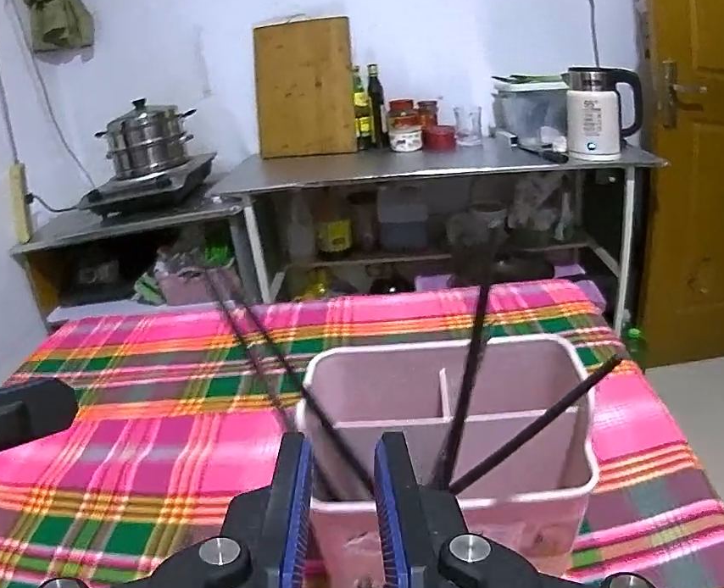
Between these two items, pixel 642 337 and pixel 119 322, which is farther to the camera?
pixel 642 337

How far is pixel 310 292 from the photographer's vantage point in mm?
1701

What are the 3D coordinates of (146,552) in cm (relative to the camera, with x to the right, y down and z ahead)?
(-15.8, 19.0, 32.8)

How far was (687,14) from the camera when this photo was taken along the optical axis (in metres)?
1.085

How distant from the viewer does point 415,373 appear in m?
0.304

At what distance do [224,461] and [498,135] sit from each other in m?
1.428

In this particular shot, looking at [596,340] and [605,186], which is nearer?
[596,340]

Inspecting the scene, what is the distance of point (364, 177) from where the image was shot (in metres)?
1.234

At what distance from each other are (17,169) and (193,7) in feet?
2.499

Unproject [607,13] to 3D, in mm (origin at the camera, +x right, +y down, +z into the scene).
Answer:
(821, -937, 1417)

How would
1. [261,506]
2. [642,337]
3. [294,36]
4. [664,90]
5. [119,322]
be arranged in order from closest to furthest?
1. [261,506]
2. [119,322]
3. [664,90]
4. [642,337]
5. [294,36]

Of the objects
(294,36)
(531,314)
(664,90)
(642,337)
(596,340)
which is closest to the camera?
(596,340)

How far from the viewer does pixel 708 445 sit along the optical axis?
3.919 ft

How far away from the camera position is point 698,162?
1.252 m

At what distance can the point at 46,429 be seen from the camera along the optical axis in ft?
0.484

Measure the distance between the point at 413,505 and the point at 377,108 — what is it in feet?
5.188

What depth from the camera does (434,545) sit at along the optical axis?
8.0 cm

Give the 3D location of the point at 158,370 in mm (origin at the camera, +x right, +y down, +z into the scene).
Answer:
(-234, 87, 567)

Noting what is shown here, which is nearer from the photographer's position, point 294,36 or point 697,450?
point 697,450

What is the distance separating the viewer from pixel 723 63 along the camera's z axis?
1.125m

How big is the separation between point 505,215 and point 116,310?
121.4 centimetres

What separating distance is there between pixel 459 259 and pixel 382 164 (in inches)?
15.84
